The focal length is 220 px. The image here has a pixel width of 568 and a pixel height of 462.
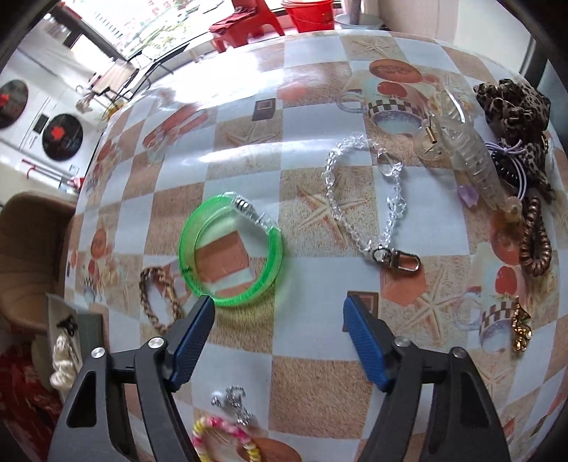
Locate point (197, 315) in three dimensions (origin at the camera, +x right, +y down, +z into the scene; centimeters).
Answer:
(-3.7, 3.3, 9.1)

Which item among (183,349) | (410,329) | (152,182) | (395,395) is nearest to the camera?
(395,395)

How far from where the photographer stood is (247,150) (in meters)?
0.167

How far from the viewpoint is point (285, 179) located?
0.496 ft

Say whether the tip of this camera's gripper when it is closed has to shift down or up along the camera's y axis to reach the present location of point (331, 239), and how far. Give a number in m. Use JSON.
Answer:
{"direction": "up", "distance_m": 0.039}

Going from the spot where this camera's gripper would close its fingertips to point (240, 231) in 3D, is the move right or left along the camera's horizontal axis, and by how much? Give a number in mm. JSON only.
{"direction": "left", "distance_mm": 28}

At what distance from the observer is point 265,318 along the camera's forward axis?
135 mm

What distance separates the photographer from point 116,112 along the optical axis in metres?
0.300

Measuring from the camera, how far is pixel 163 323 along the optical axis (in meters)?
0.158

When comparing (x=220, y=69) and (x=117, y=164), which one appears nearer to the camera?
(x=220, y=69)

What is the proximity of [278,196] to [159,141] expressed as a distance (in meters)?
0.173

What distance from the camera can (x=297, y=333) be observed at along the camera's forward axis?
0.417ft

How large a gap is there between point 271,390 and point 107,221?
266mm

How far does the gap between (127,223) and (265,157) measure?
0.167 metres

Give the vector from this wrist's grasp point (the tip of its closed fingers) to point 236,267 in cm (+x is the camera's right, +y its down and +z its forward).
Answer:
(-3.0, -2.0, 1.9)

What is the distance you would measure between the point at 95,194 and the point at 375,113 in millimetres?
381

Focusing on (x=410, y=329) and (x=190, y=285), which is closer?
(x=410, y=329)

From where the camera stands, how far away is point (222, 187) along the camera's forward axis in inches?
6.56

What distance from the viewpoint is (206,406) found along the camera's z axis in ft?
0.432

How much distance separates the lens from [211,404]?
0.430 ft

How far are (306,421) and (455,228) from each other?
6.41 inches

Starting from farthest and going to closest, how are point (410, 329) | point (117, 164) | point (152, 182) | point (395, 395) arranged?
1. point (117, 164)
2. point (152, 182)
3. point (410, 329)
4. point (395, 395)

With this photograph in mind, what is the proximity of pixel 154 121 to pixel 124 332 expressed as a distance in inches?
10.26

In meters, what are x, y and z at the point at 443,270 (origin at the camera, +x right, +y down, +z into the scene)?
(0.103, 0.017, 0.107)

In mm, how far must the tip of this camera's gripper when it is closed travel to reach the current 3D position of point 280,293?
8

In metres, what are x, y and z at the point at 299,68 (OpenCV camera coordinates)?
(0.021, -0.173, 0.166)

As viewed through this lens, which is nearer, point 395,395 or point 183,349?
point 395,395
